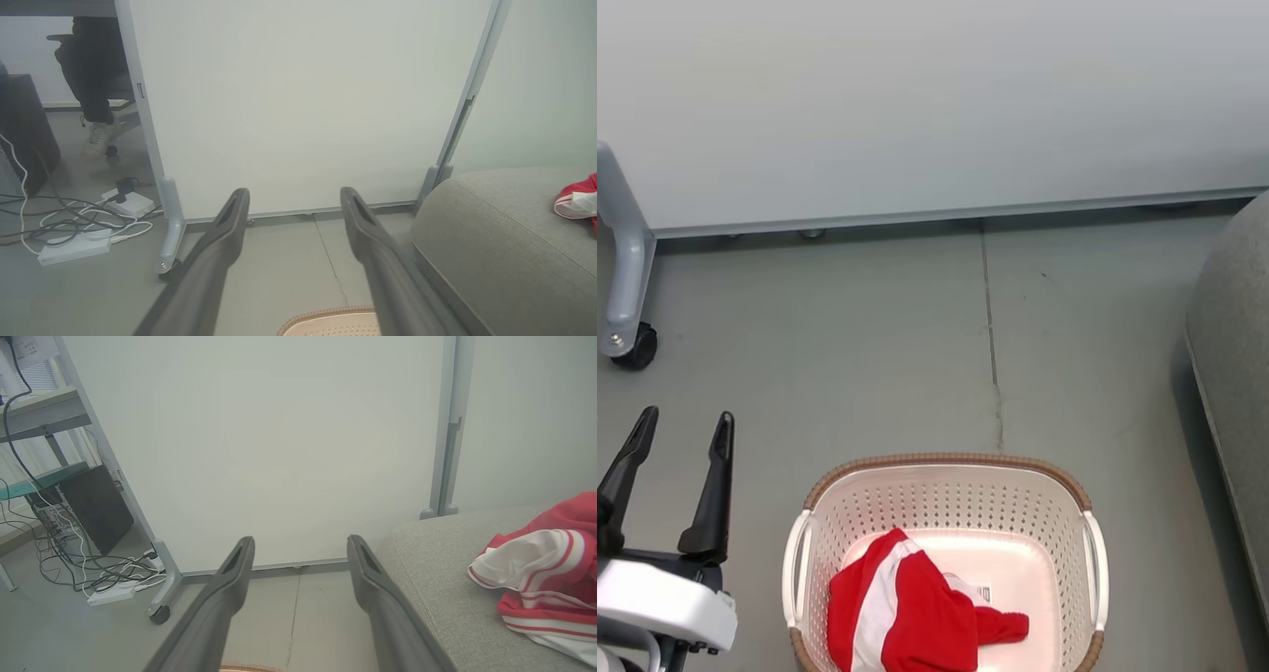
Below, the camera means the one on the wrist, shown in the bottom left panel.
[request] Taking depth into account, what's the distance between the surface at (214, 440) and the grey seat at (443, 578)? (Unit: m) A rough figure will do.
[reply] The estimated distance from the grey seat at (443, 578) to the surface at (214, 440) is 0.65 m.
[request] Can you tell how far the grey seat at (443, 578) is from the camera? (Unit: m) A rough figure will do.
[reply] The camera sees the grey seat at (443, 578) at a depth of 0.32 m.
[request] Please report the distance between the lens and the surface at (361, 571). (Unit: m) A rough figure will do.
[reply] The surface at (361, 571) appears at a camera distance of 0.09 m.
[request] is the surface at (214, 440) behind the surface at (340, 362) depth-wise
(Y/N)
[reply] Y.
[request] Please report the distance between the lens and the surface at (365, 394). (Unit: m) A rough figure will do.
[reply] The surface at (365, 394) is at a depth of 0.59 m.
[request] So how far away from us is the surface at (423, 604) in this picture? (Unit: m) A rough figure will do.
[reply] The distance between the camera and the surface at (423, 604) comes out to 0.30 m.
